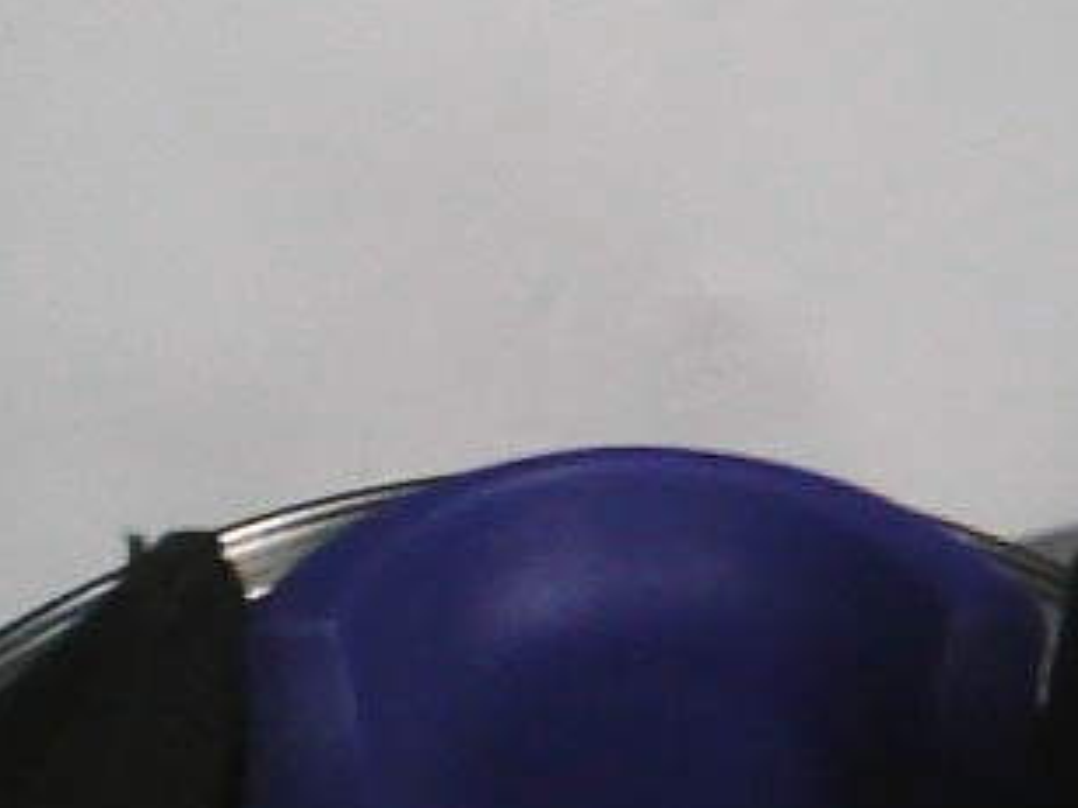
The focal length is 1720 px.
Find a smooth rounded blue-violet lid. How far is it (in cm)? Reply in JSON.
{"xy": [628, 725], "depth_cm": 12.0}
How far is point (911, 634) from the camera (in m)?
0.121
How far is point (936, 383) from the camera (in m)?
0.482
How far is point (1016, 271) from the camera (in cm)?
47.8
